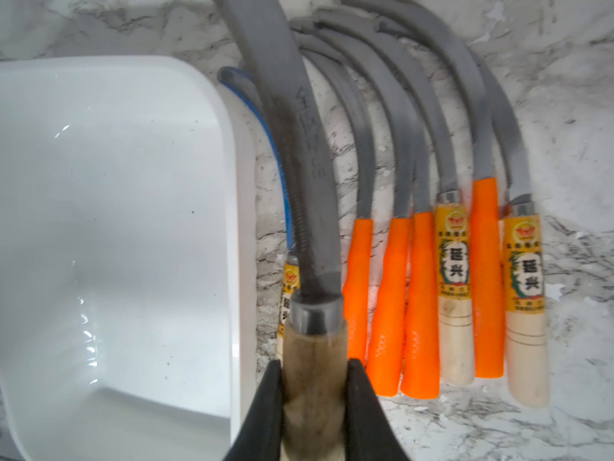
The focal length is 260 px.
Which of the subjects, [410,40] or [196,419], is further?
[196,419]

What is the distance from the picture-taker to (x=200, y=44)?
0.717 ft

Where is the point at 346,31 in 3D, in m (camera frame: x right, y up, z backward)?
(0.030, 0.139, -0.193)

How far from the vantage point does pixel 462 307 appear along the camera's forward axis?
0.188 meters

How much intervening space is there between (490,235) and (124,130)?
32.5 cm

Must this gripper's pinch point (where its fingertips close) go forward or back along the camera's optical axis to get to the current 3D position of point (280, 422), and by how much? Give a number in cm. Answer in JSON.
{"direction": "back", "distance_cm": 1.7}

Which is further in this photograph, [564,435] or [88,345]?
[88,345]

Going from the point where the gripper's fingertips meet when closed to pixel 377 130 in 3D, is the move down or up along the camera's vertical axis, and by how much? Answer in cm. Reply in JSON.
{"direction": "up", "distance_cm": 12.3}

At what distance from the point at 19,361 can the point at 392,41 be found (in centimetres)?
42.0

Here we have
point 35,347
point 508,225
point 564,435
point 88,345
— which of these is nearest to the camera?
point 508,225

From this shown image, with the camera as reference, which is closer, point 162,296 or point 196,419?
point 162,296

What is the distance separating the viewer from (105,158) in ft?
0.829

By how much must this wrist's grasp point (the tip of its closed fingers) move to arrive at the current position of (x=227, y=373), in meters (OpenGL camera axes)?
(-0.084, -0.089, -0.176)

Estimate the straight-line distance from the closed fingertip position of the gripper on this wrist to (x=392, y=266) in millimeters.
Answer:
134

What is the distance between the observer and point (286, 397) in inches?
3.16

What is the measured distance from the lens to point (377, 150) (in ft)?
0.674

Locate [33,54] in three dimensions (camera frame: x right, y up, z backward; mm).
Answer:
(-270, 161, -254)

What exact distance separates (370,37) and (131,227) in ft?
0.883

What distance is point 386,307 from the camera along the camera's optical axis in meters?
0.215

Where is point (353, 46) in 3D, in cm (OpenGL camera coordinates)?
(3.5, 12.9, -19.2)

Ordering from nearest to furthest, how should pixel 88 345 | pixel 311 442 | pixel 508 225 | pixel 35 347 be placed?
pixel 311 442 < pixel 508 225 < pixel 35 347 < pixel 88 345

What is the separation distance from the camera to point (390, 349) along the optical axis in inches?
8.64

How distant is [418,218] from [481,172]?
54 millimetres

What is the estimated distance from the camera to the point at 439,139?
0.191m

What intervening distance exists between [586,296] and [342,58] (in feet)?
0.817

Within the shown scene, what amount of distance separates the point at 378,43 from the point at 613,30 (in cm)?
14.5

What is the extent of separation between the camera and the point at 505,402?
22.1 cm
